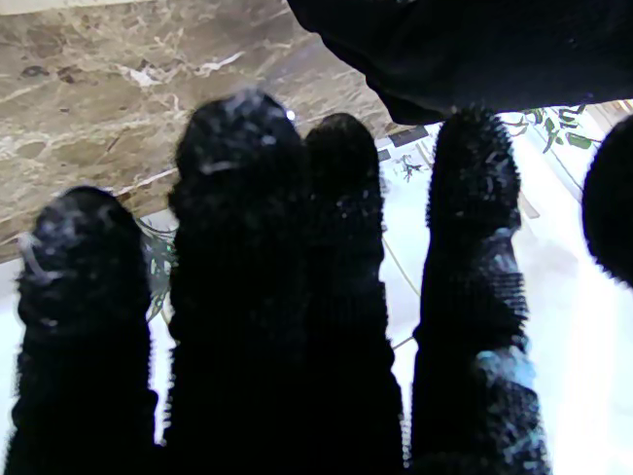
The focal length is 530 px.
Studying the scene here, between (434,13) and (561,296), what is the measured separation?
53.7 cm

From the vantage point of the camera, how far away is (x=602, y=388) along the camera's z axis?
581mm

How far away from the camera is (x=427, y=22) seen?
0.169m

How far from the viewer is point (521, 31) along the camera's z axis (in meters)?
0.162

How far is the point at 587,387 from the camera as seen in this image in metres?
0.576

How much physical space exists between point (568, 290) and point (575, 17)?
1.758 feet

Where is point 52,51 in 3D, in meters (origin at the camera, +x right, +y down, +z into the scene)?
(-0.132, -0.093, 0.259)

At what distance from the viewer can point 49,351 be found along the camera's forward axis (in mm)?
80

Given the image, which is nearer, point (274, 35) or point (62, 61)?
point (62, 61)

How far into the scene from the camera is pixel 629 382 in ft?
1.956

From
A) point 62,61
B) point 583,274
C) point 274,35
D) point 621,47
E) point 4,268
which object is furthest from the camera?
point 583,274

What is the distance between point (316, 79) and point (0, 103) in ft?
0.714

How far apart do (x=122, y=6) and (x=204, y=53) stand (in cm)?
6.7

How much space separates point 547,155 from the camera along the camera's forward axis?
73.9 centimetres

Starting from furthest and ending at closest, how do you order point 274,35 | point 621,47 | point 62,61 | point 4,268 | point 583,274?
point 583,274 → point 4,268 → point 274,35 → point 62,61 → point 621,47

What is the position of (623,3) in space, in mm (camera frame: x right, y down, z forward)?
(93, -71, 159)

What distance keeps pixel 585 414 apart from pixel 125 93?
53.8 centimetres

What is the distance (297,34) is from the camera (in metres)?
0.341

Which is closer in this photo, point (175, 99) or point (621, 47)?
point (621, 47)

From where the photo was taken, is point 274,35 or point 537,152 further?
point 537,152

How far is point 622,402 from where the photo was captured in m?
0.581

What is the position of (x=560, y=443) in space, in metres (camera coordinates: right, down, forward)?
(0.242, 0.204, 0.537)

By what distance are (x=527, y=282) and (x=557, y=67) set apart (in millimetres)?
490
